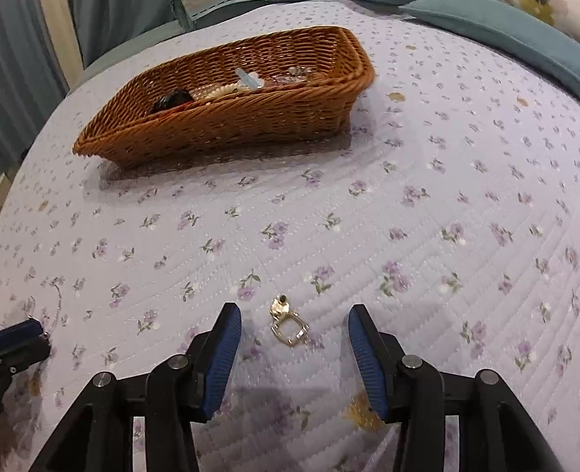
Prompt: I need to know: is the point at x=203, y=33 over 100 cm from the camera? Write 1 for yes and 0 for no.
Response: 0

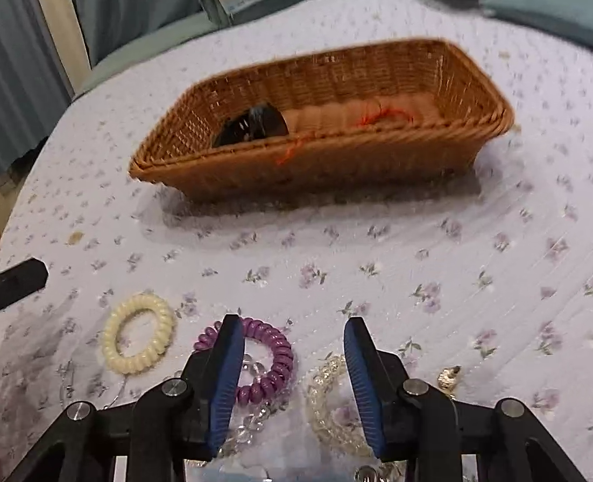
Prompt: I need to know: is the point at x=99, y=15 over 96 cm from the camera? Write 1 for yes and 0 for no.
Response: 1

